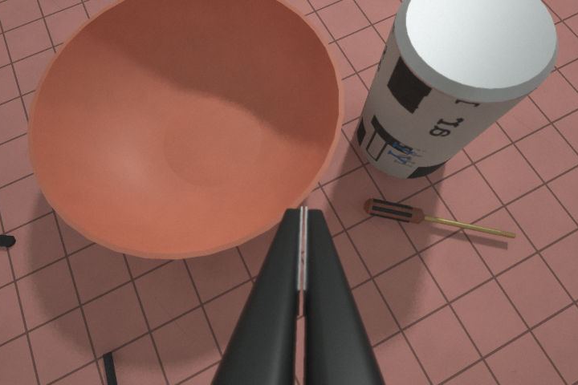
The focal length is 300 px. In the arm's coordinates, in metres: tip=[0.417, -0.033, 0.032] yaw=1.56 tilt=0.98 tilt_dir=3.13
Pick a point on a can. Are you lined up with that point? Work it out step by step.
Can: at (451, 79)
Spot straight below the gripper: (302, 248)
Offset right in the picture ≈ 0.060 m
Offset up in the picture ≈ 0.063 m
Picture right, in the arm's axes = (cos(yaw), sin(yaw)) = (cos(1.56), sin(1.56)) = (0.011, 1.000)
Picture up, in the arm's axes = (-sin(yaw), cos(yaw)) = (-1.000, 0.011)
Move = offset right × picture right + offset up × picture up = 0.060 × (0.011, 1.000) + 0.063 × (-1.000, 0.011) = (-0.062, 0.061) m
Goal = tip + move = (0.417, -0.033) + (-0.062, 0.061) = (0.355, 0.028) m
Distance to move = √((-0.062)² + 0.061²) = 0.087 m
Lined up (within 0.02 m)? 0.087 ≥ 0.02, so no
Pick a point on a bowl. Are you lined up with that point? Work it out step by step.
Bowl: at (185, 123)
Spot straight below the gripper: (302, 248)
Offset right in the picture ≈ -0.099 m
Offset up in the picture ≈ 0.096 m
Picture right, in the arm's axes = (cos(yaw), sin(yaw)) = (cos(1.56), sin(1.56)) = (0.011, 1.000)
Picture up, in the arm's axes = (-sin(yaw), cos(yaw)) = (-1.000, 0.011)
Move = offset right × picture right + offset up × picture up = -0.099 × (0.011, 1.000) + 0.096 × (-1.000, 0.011) = (-0.097, -0.098) m
Goal = tip + move = (0.417, -0.033) + (-0.097, -0.098) = (0.320, -0.131) m
Distance to move = √((-0.097)² + (-0.098)²) = 0.138 m
Lined up (within 0.02 m)? 0.138 ≥ 0.02, so no
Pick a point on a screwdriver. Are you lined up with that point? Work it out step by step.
Screwdriver: at (419, 216)
Spot straight below the gripper: (302, 248)
Offset right in the picture ≈ 0.081 m
Offset up in the picture ≈ 0.024 m
Picture right, in the arm's axes = (cos(yaw), sin(yaw)) = (cos(1.56), sin(1.56)) = (0.011, 1.000)
Picture up, in the arm's axes = (-sin(yaw), cos(yaw)) = (-1.000, 0.011)
Move = offset right × picture right + offset up × picture up = 0.081 × (0.011, 1.000) + 0.024 × (-1.000, 0.011) = (-0.023, 0.081) m
Goal = tip + move = (0.417, -0.033) + (-0.023, 0.081) = (0.394, 0.048) m
Distance to move = √((-0.023)² + 0.081²) = 0.084 m
Lined up (within 0.02 m)? 0.084 ≥ 0.02, so no
